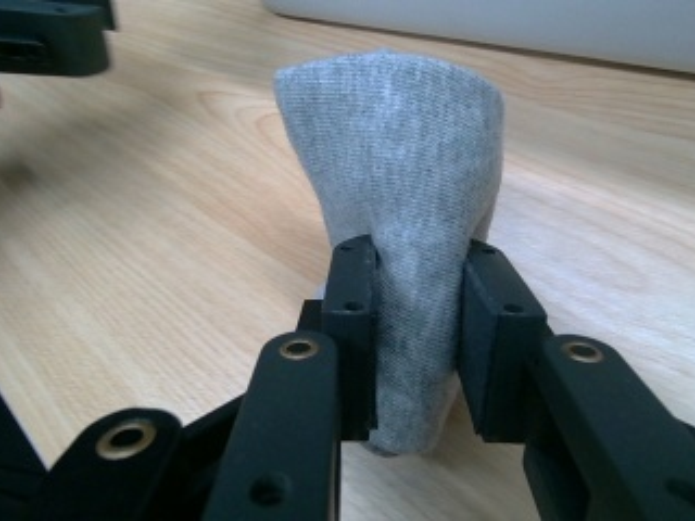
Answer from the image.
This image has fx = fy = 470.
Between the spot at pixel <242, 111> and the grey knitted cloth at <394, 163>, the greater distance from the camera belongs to the spot at pixel <242, 111>.
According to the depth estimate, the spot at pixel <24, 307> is 19 centimeters from the camera.
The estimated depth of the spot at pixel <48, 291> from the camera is 19 centimeters.
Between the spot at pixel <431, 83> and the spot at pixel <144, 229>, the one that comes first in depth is the spot at pixel <431, 83>.
